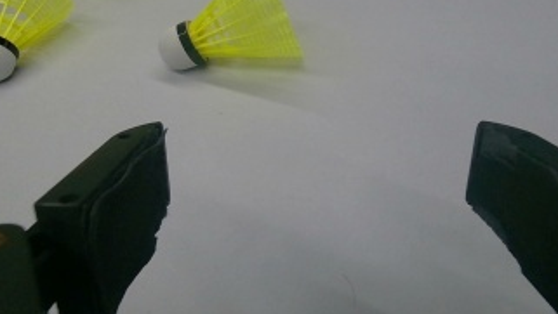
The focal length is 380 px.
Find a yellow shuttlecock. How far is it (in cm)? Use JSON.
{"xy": [240, 28], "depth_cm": 20.9}
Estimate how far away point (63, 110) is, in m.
0.210
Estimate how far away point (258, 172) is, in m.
0.169
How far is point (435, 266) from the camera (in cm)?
13.3
